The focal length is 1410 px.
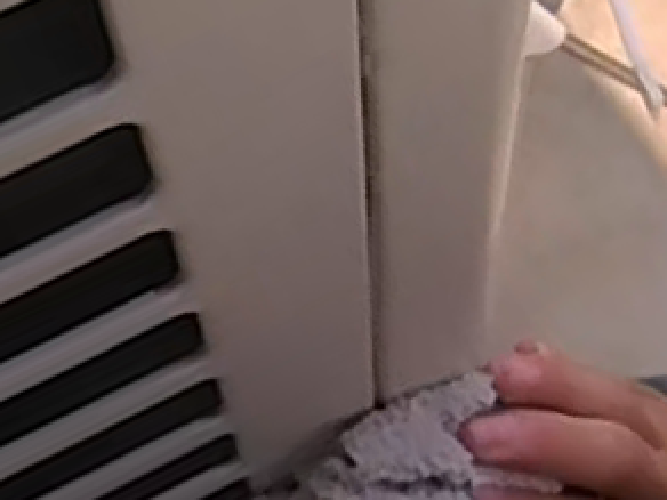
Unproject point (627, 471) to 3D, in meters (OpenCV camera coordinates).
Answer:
(0.079, 0.060, 0.379)

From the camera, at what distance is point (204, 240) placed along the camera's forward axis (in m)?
0.24

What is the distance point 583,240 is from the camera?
66.43 inches

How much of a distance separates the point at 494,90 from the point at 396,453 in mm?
104

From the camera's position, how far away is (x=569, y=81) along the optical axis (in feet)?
5.56

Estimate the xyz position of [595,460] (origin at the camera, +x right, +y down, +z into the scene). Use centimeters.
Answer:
(6.9, 5.6, 37.3)

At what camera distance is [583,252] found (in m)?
1.69

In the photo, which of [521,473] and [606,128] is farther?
[606,128]

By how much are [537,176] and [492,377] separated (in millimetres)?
1330

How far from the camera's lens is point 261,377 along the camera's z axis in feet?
0.97

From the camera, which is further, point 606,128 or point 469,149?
point 606,128

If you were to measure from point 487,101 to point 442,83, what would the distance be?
0.02 metres

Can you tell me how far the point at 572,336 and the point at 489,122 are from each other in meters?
1.43

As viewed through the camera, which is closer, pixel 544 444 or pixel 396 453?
pixel 396 453

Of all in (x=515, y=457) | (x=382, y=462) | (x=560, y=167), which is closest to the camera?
(x=382, y=462)

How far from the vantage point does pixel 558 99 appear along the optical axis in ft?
5.56

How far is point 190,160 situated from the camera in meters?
0.22

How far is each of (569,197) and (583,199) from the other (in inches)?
0.74

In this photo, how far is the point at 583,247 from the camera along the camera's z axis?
168.5cm

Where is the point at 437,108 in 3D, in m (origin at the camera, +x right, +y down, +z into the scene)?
(0.018, -0.025, 0.247)

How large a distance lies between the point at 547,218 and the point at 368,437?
1379mm

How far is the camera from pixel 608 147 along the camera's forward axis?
1709 millimetres

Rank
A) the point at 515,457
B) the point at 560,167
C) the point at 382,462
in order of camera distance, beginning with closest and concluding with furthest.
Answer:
the point at 382,462 → the point at 515,457 → the point at 560,167
